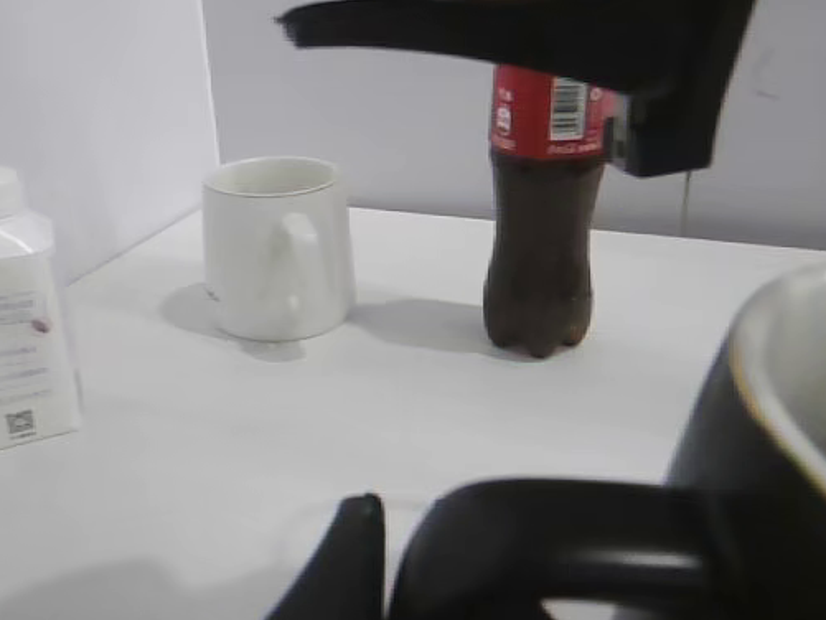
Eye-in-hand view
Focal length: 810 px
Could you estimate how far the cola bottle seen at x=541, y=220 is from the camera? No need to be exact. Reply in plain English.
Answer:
Roughly 43 centimeters.
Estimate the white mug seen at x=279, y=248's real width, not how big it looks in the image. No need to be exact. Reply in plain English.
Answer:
Around 8 centimeters, I'd say.
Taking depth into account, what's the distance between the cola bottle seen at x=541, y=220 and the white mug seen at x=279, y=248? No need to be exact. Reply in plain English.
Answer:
~14 centimeters
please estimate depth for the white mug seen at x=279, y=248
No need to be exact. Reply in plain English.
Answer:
It's about 45 centimeters away.
